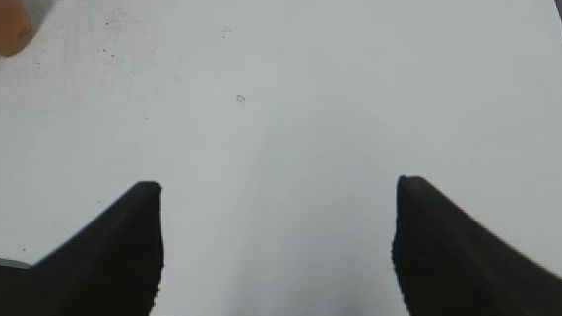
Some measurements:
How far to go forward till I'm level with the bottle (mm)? 295 millimeters.
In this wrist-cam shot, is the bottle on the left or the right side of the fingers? Left.
